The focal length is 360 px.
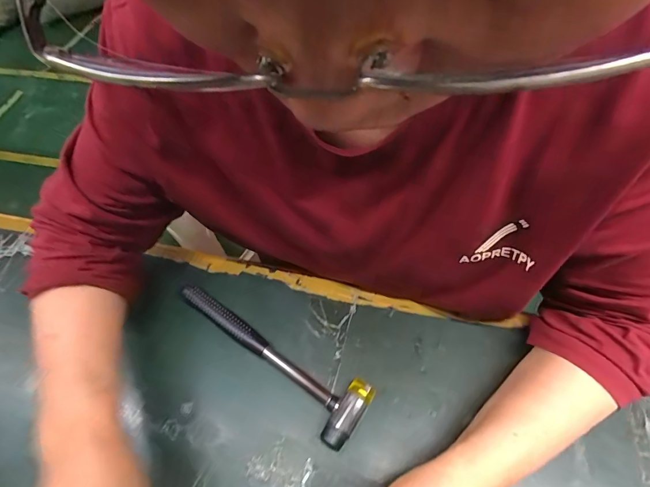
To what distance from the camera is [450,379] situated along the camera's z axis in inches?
13.78

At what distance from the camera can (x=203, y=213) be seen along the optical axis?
0.350 m

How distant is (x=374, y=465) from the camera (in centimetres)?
31.9

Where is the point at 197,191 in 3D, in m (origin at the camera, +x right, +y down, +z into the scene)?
(-0.114, -0.047, 0.321)

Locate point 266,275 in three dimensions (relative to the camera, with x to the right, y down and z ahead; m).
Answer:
(-0.070, 0.038, 0.430)

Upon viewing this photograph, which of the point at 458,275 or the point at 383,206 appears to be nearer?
the point at 383,206

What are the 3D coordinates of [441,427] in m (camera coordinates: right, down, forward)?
(0.106, 0.168, 0.327)

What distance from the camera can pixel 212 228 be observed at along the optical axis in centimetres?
37.0

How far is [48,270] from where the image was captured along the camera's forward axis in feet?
1.074

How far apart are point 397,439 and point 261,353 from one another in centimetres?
15.1

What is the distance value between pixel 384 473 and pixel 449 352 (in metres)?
0.128

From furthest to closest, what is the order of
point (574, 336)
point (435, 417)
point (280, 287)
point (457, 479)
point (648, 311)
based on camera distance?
point (280, 287), point (435, 417), point (574, 336), point (648, 311), point (457, 479)

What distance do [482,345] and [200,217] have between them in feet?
1.010

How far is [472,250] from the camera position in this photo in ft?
0.932

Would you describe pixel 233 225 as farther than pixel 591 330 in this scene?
Yes

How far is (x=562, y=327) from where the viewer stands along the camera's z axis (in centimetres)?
30.7

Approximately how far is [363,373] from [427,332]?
0.267 ft

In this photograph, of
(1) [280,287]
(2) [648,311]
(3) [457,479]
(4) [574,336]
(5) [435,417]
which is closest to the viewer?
(3) [457,479]

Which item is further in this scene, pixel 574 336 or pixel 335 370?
pixel 335 370

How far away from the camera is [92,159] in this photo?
282 millimetres

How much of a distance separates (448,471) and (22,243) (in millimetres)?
561

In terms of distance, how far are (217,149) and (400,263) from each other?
0.185 meters

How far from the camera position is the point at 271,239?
370mm
